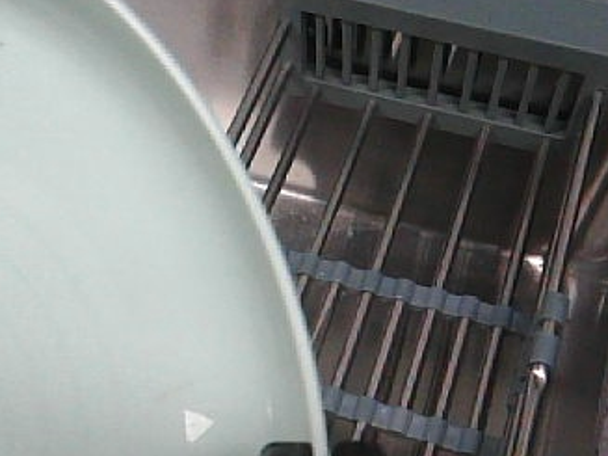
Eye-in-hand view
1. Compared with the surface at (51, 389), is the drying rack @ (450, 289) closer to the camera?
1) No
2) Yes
1)
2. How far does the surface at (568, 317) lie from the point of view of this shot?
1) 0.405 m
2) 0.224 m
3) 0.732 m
1)
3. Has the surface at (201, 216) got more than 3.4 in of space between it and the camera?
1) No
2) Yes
2)
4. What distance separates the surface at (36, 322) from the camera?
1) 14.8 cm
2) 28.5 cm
1)
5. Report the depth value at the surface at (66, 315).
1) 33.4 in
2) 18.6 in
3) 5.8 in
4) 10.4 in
3)
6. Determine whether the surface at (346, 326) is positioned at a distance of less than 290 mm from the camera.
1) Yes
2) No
2)
